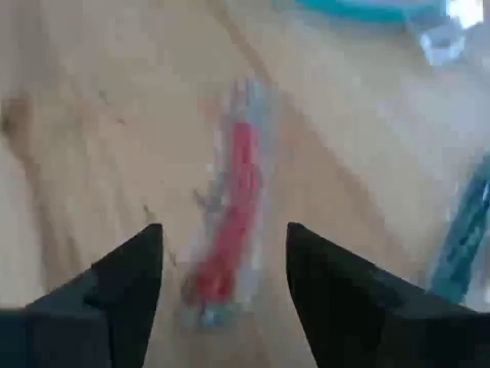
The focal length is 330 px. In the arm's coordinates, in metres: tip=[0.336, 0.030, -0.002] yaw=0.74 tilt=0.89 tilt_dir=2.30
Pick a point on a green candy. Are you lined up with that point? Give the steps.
Green candy: at (473, 221)
Spot straight below the gripper: (225, 256)
Offset right in the image ≈ 0.105 m
Offset up in the image ≈ 0.017 m
Image right, in the arm's axes = (cos(yaw), sin(yaw)) = (cos(0.74), sin(0.74)) = (0.738, 0.674)
Image up, in the arm's axes = (-sin(yaw), cos(yaw)) = (-0.674, 0.738)
Move = offset right × image right + offset up × image up = 0.105 × (0.738, 0.674) + 0.017 × (-0.674, 0.738) = (0.066, 0.083) m
Goal = tip + move = (0.336, 0.030) + (0.066, 0.083) = (0.402, 0.113) m
Distance to move = √(0.066² + 0.083²) = 0.106 m
Lined up (within 0.02 m)? 0.106 ≥ 0.02, so no
